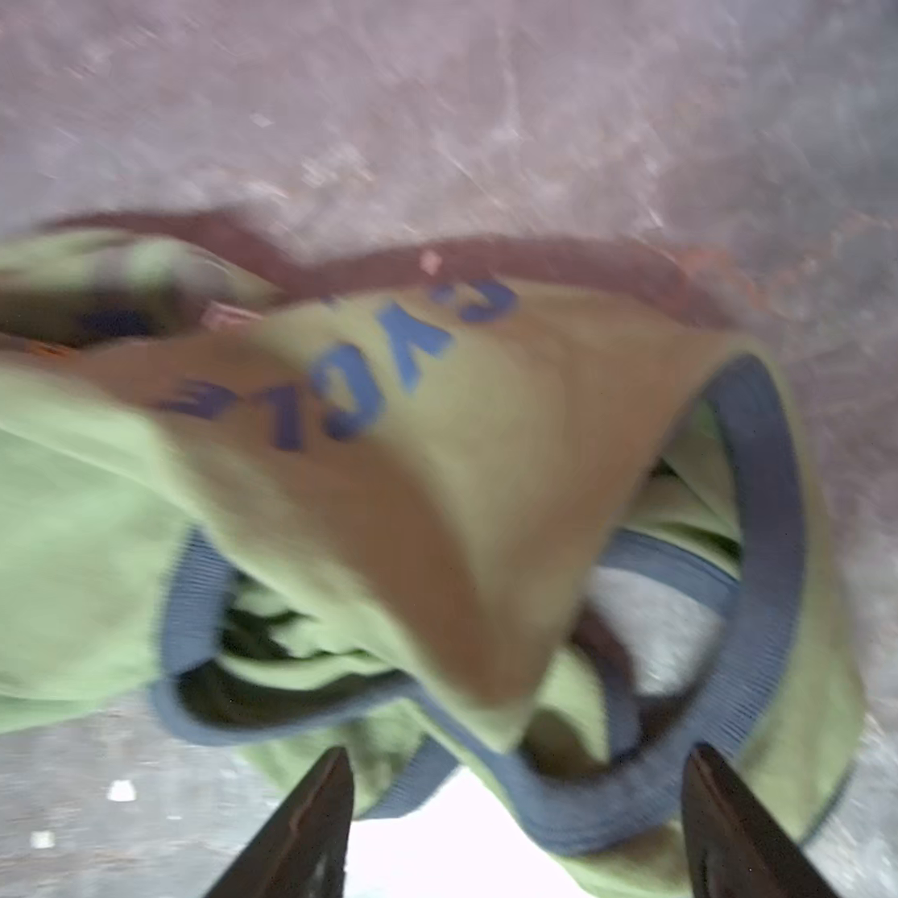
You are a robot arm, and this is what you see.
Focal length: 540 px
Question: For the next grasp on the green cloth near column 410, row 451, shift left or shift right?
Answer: The answer is left.

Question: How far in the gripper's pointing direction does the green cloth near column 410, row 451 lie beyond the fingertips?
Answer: Estimated 0.070 m.

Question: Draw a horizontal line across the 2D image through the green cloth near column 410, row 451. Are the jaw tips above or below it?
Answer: In the 2D image, the jaw tips are below the green cloth near column 410, row 451.

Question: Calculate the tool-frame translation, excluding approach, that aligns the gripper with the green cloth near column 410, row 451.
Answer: Move the gripper 0.025 m left and 0.027 m up.

